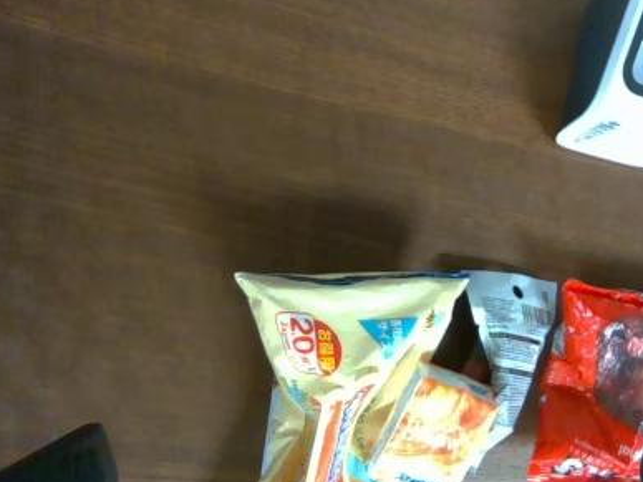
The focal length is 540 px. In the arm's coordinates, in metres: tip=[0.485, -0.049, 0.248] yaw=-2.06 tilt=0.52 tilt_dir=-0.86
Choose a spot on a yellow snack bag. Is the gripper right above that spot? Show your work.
Yellow snack bag: at (350, 327)
Going straight down, the gripper lands at: (304, 335)
Offset right in the picture: about 0.024 m
Offset up in the picture: about 0.004 m
Picture right, in the arm's axes = (cos(yaw), sin(yaw)) = (cos(-2.06), sin(-2.06)) = (-0.470, -0.883)
Picture up, in the arm's axes = (-sin(yaw), cos(yaw)) = (0.883, -0.470)
Move = offset right * picture right + offset up * picture up = 0.024 * (-0.470, -0.883) + 0.004 * (0.883, -0.470) = (-0.008, -0.023) m
New position = tip + move = (0.485, -0.049) + (-0.008, -0.023) = (0.477, -0.072) m
Distance to move = sqrt((-0.008)^2 + (-0.023)^2) = 0.024 m
Lined up (within 0.02 m)? 0.024 >= 0.02, so no
